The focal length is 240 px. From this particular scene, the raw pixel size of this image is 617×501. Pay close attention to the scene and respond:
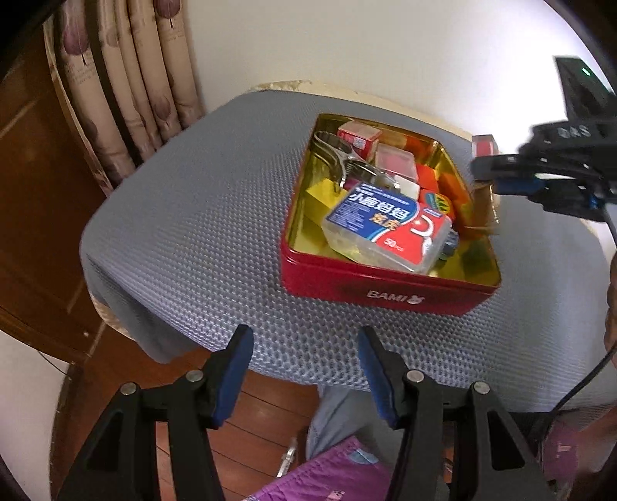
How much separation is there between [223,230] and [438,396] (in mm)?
216

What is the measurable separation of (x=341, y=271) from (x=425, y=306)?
82 mm

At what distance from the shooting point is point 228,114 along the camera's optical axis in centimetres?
38.2

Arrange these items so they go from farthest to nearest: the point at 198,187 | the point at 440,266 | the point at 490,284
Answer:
the point at 198,187, the point at 440,266, the point at 490,284

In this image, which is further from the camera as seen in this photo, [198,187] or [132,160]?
[132,160]

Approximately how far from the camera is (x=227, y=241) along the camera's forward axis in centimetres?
21.3

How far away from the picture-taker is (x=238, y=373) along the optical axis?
86mm

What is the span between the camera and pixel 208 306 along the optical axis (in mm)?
178

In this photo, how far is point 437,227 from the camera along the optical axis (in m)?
0.146

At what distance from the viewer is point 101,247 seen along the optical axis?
0.211 metres

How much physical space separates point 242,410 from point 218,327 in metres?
0.594

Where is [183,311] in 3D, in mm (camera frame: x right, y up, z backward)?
(-100, -38, -176)

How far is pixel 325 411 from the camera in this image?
194 mm

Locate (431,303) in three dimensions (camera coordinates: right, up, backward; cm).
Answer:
(9.4, -2.8, -15.8)

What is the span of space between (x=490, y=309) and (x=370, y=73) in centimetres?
55.4

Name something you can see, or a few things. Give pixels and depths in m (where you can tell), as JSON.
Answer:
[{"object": "lipstick", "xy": [484, 145]}, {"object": "brown wooden door", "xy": [35, 193]}, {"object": "floss-pick box", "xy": [386, 227], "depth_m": 0.154}, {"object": "white wall", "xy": [347, 46]}, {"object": "red tin", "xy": [386, 283], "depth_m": 0.141}, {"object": "grey mat", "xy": [201, 239], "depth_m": 0.214}]

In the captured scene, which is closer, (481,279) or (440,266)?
(481,279)

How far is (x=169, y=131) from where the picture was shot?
0.563 m
